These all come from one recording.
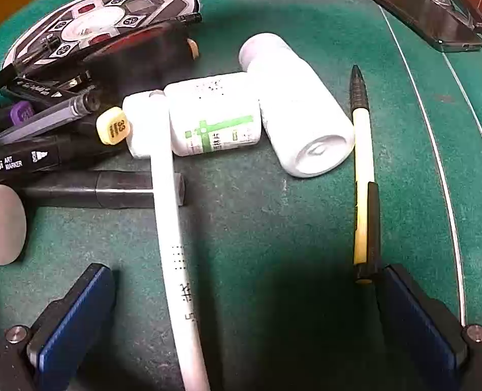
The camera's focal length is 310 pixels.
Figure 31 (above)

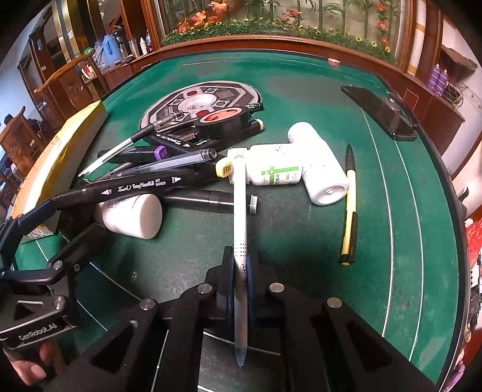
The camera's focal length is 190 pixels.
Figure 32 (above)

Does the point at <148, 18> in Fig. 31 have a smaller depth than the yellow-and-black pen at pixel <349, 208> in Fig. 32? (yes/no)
No

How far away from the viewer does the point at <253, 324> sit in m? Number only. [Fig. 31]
0.109

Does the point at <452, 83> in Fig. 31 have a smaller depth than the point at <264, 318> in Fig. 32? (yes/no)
No

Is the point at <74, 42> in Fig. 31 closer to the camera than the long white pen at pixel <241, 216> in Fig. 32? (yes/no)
No

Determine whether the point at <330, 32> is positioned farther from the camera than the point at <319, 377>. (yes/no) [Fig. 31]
Yes

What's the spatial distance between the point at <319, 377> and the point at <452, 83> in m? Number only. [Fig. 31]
0.215

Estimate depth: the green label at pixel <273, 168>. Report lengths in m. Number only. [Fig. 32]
0.139

